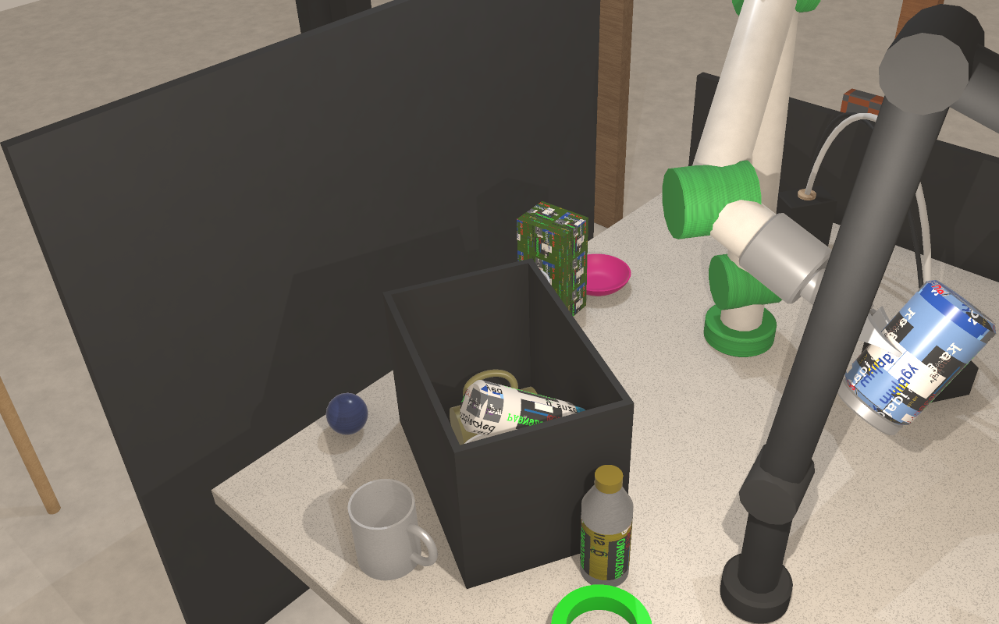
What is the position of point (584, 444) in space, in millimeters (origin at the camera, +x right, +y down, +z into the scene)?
(91, 142, 1014)

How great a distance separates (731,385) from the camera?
4.426 ft

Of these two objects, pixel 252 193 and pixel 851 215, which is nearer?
pixel 851 215

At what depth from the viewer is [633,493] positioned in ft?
3.916

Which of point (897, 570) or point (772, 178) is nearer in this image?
point (897, 570)

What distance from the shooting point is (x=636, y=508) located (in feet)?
3.849

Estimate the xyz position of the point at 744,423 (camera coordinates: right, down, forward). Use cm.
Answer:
(33.3, 15.1, 128.7)

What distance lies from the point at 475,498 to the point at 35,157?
0.674 metres

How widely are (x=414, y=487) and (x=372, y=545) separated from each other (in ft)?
0.518

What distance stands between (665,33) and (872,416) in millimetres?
3541

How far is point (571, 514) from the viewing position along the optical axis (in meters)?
1.074

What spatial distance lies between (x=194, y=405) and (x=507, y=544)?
65.2cm

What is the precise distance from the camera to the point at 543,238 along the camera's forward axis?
1403 mm

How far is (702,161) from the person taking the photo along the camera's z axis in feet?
3.452

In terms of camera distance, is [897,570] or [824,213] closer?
[897,570]

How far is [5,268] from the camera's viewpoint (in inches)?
113.00

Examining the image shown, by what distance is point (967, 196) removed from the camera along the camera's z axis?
4.904ft
